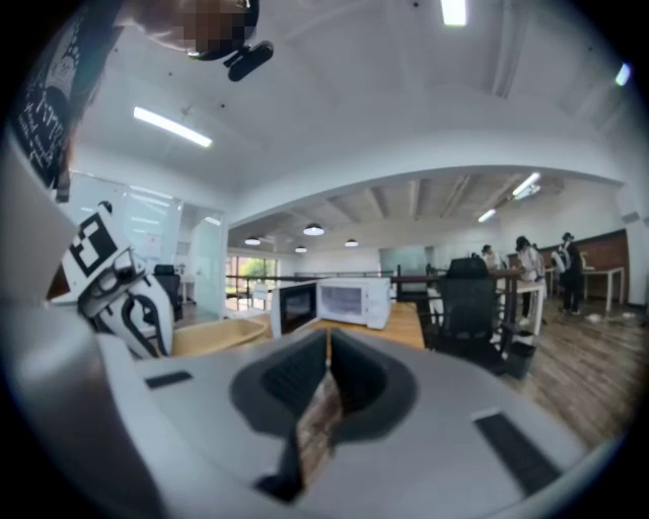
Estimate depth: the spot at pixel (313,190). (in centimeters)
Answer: 207
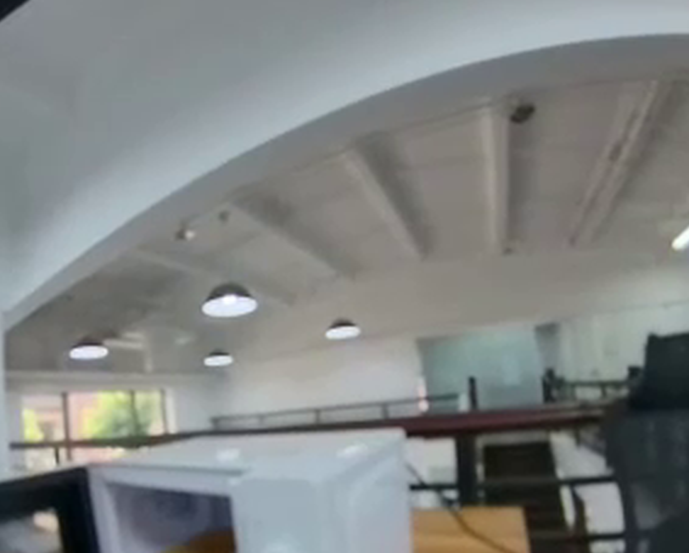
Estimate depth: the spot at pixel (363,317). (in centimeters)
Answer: 603
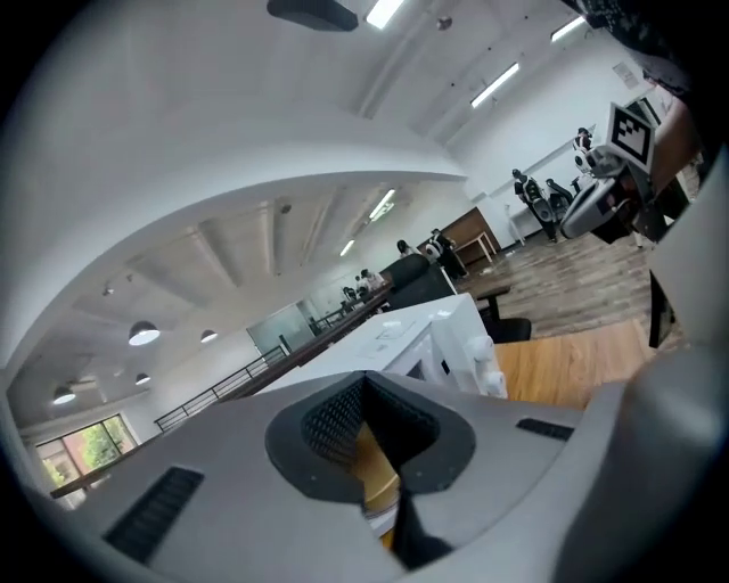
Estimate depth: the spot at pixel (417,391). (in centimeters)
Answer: 8
